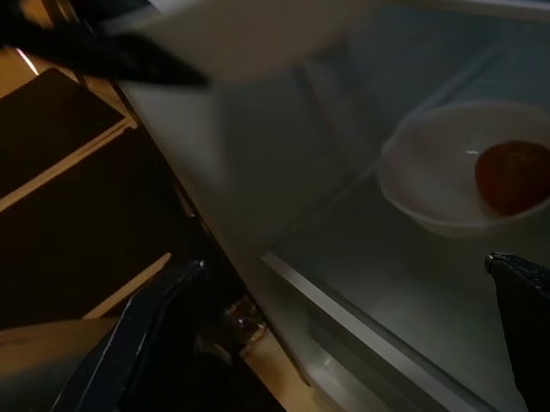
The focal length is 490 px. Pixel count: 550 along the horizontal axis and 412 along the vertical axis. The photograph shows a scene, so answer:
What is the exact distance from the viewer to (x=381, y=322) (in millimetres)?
427

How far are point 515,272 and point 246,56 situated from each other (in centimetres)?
12.5

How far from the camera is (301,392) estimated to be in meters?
0.707

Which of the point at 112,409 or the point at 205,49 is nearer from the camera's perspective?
the point at 112,409

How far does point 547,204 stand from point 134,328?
386 millimetres

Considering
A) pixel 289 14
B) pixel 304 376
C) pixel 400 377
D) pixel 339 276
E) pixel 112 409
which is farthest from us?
pixel 304 376

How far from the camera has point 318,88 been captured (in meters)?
0.499

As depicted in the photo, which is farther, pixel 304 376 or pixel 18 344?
pixel 304 376

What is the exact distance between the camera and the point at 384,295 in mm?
447

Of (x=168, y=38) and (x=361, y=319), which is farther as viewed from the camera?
(x=361, y=319)

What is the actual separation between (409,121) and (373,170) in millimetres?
74

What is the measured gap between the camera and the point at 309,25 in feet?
0.563

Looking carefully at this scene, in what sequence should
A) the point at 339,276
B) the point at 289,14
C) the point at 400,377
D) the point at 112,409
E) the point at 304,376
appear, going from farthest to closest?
the point at 304,376, the point at 339,276, the point at 400,377, the point at 289,14, the point at 112,409

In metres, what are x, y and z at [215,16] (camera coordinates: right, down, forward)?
(-0.019, -0.061, 0.156)

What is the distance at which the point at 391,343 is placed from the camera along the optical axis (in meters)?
0.386

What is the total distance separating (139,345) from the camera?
76 millimetres

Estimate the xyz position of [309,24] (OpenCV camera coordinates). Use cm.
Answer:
(1.3, -6.5, 17.1)

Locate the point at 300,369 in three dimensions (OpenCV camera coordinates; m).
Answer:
(0.035, 0.224, 0.669)

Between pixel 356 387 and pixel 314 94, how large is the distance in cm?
34.4

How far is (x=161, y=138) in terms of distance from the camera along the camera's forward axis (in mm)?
434

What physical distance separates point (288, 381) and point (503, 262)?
2.226ft

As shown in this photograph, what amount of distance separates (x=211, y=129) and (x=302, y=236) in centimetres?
16.2

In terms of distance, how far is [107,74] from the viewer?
177mm
